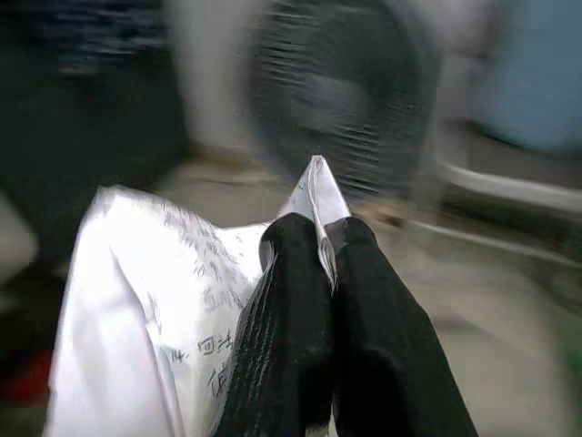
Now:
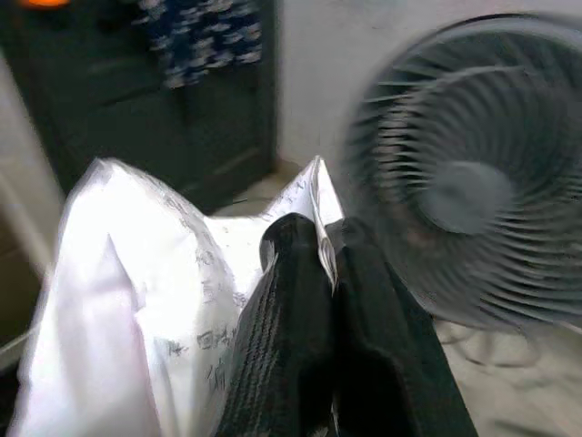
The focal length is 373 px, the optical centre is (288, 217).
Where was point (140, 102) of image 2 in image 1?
[47, 95]
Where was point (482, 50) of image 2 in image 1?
out of view
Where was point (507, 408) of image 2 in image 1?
hidden
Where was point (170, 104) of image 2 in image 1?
[79, 95]
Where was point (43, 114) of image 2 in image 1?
out of view
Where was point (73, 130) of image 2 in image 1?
out of view
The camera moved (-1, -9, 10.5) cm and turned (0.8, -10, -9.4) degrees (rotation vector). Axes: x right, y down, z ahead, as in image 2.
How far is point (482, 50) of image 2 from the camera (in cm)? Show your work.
Same point in image 1: out of view, so can't triangulate
Depth by eye ≈ 26.8 cm
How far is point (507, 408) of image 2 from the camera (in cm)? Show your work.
Same point in image 1: hidden, so can't triangulate
Depth by eye ≈ 81.9 cm
